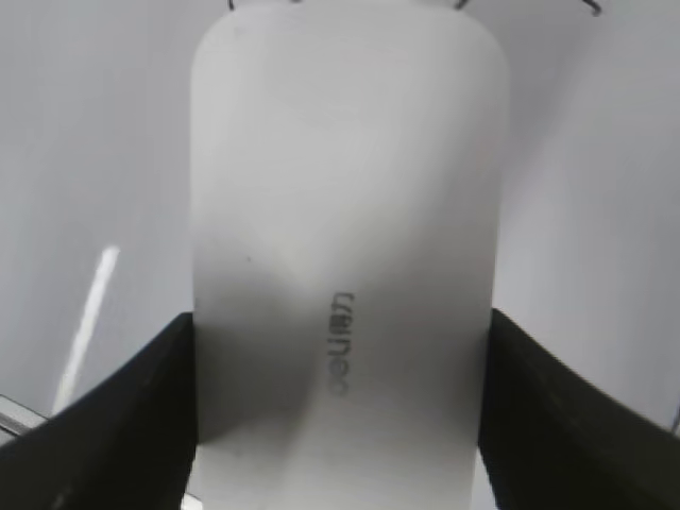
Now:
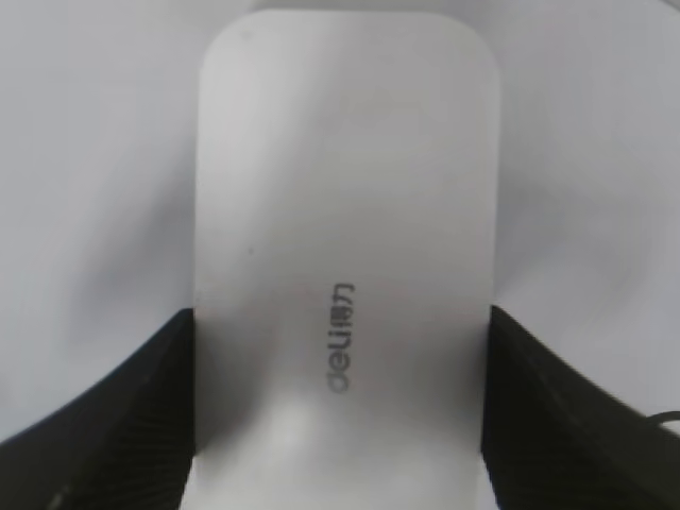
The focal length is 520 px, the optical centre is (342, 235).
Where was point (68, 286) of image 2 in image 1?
[196, 0]
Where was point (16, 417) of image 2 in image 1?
[178, 67]
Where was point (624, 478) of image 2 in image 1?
on the gripper
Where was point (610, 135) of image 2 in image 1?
out of view
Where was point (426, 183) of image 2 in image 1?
out of view
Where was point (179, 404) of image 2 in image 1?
on the gripper
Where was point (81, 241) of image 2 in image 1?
out of view
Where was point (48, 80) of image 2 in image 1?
out of view
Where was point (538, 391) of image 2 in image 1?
on the gripper
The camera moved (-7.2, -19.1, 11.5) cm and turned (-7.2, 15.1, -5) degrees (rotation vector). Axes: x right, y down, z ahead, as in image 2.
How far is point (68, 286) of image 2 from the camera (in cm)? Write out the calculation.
Same point in image 1: (196, 0)
Lens distortion: small
With the camera's turn undone = (196, 0) rotated by (7.2, -15.1, 5) degrees = (44, -141)
Shift in y = -141 - 286 = -427 px
Pixels from centre = -141 - 235 = -376 px
Depth = (focal length × move down - pixels from centre × move ahead) / shift = (520 × (-19.1) - (-376) × 11.5) / (-427) = (-9932 - (-4324)) / (-427) = -5608 / (-427) = 13.1 cm
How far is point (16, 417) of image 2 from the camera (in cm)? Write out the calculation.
Same point in image 1: (178, 67)
Lens distortion: small
With the camera's turn undone = (178, 67) rotated by (7.2, -15.1, 5) degrees = (17, -61)
Shift in y = -61 - 417 = -478 px
Pixels from centre = -61 - 235 = -296 px
Depth = (focal length × move down - pixels from centre × move ahead) / shift = (520 × (-19.1) - (-296) × 11.5) / (-478) = (-9932 - (-3404)) / (-478) = -6528 / (-478) = 13.7 cm
